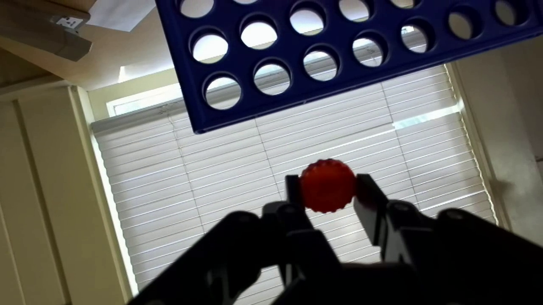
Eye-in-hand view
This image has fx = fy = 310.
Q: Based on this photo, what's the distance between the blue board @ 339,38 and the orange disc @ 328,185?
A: Close to 11.1 cm.
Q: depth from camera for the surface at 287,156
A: About 74.9 cm.
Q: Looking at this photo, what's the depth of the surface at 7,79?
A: About 68.2 cm.
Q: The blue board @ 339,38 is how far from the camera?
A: Around 20.9 cm.
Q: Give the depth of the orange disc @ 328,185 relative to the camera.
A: Maybe 15.2 cm.
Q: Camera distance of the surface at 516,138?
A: Estimated at 76.5 cm.
